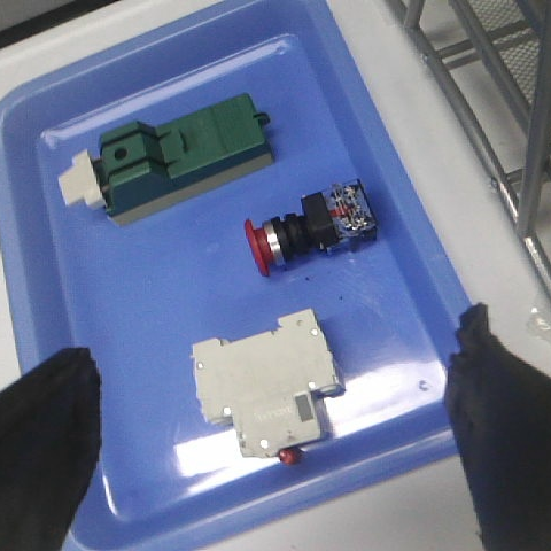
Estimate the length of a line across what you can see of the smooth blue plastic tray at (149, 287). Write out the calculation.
Actual size ≈ 25.9 cm
Edge pixels: (18, 344), (417, 199)
Apparent size = √((417 - 18)² + (344 - 199)²) = 425 px
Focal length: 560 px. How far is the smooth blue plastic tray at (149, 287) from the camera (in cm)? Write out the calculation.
Depth = focal length × actual size / apparent size = 560 × 25.9 / 425 = 34.1 cm
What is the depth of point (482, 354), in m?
0.10
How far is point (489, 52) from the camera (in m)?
0.30
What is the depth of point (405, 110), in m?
0.38
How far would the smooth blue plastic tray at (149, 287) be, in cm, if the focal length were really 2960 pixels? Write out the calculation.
Depth = focal length × actual size / apparent size = 2960 × 25.9 / 425 = 180.4 cm
